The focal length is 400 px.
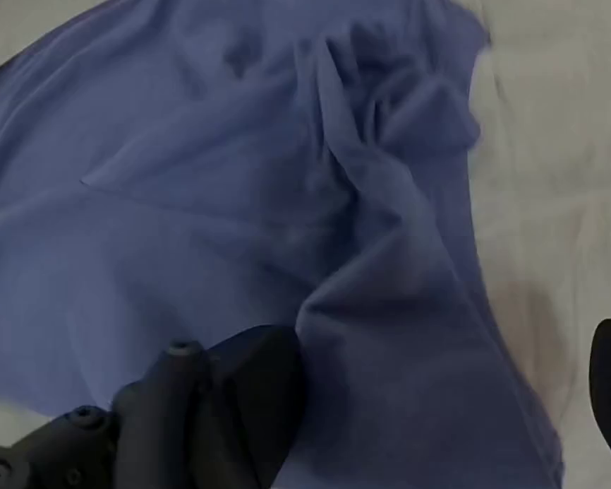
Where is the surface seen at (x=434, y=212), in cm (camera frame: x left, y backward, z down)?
(-4.7, -14.2, -1.1)

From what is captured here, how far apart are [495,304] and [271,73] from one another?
14.7 centimetres

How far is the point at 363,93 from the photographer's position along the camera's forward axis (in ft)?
0.552

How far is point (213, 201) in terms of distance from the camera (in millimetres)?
180

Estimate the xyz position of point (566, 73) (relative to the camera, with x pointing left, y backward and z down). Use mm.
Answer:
(-116, -142, -76)

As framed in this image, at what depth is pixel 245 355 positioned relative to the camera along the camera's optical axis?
0.432 feet

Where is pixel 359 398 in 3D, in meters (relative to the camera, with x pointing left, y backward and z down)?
(-0.018, -0.164, 0.065)

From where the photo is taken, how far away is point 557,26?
152mm

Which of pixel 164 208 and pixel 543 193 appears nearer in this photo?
pixel 543 193

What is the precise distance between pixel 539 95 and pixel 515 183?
0.155 feet

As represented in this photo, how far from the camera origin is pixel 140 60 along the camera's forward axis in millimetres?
249

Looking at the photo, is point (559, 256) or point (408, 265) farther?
point (408, 265)

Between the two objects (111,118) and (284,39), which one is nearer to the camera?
(284,39)

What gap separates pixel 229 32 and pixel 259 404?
0.191 metres

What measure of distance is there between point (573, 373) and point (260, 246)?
0.402ft

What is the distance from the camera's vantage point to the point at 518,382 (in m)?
0.114

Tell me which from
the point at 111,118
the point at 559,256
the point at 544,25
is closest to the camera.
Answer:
the point at 559,256

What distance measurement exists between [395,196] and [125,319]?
0.166 m

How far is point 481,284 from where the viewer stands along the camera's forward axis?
0.427 feet

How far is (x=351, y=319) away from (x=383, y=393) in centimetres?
3.5

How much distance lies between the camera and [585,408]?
0.103 metres

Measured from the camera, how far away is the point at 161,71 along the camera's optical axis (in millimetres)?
234

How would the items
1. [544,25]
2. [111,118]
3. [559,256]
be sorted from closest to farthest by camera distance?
[559,256]
[544,25]
[111,118]
